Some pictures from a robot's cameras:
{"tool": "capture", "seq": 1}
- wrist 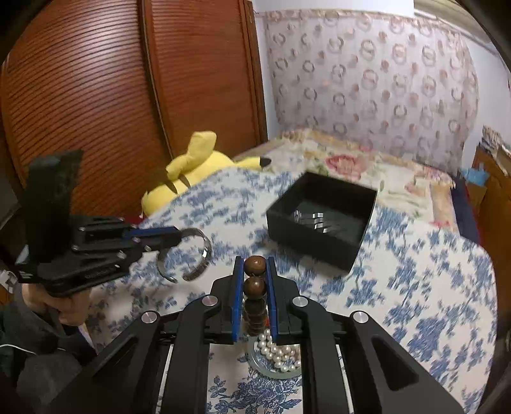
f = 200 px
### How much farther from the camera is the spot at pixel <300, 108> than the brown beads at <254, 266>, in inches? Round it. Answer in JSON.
{"value_in": 72}

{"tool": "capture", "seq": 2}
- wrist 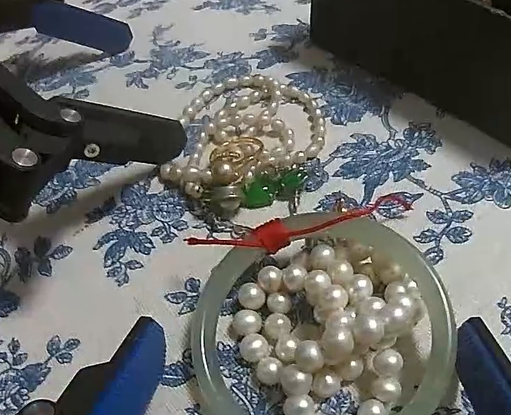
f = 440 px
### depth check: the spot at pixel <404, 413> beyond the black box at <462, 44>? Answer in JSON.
{"value": false}

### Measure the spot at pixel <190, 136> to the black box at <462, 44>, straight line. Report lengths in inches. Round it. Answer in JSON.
{"value_in": 5}

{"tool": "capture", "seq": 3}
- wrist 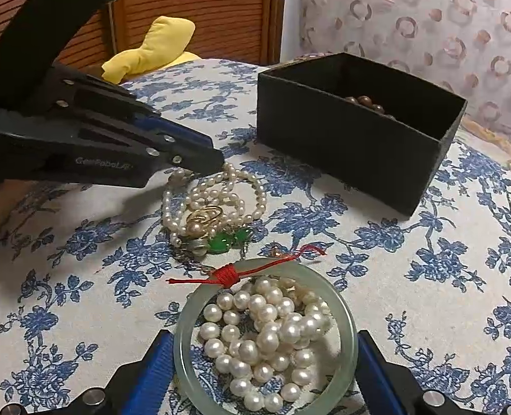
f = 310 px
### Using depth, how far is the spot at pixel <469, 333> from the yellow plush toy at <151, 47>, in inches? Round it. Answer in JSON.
{"value_in": 27}

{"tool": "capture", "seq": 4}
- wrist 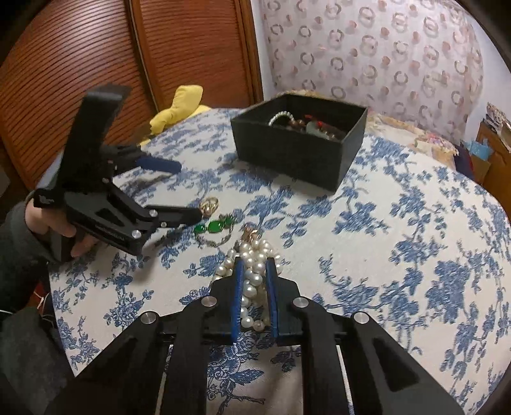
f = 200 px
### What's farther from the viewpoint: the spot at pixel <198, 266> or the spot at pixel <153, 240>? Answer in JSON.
{"value": "spot at pixel <153, 240>"}

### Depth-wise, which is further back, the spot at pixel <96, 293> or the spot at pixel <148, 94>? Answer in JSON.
{"value": "spot at pixel <148, 94>"}

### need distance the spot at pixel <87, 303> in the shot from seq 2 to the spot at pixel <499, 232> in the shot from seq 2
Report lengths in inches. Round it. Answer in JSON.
{"value_in": 6}

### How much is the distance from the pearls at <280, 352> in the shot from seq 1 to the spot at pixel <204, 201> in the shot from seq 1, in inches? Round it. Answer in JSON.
{"value_in": 12}

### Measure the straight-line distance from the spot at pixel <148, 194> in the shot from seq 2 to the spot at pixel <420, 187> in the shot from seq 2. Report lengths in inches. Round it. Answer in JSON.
{"value_in": 4}

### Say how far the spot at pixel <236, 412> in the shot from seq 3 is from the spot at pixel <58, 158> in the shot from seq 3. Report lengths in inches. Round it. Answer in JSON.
{"value_in": 5}

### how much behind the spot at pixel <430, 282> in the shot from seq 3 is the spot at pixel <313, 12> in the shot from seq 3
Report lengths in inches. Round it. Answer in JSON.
{"value_in": 69}

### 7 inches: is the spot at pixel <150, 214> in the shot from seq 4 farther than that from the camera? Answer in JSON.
{"value": false}

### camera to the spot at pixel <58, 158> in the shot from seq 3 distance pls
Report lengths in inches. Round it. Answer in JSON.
{"value_in": 4}

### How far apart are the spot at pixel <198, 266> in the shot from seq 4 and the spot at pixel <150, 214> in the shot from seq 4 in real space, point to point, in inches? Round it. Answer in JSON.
{"value_in": 2}

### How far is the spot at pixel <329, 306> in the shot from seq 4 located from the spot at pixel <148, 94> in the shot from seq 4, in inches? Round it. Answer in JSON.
{"value_in": 39}

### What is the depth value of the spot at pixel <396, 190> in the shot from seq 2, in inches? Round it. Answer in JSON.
{"value_in": 6}

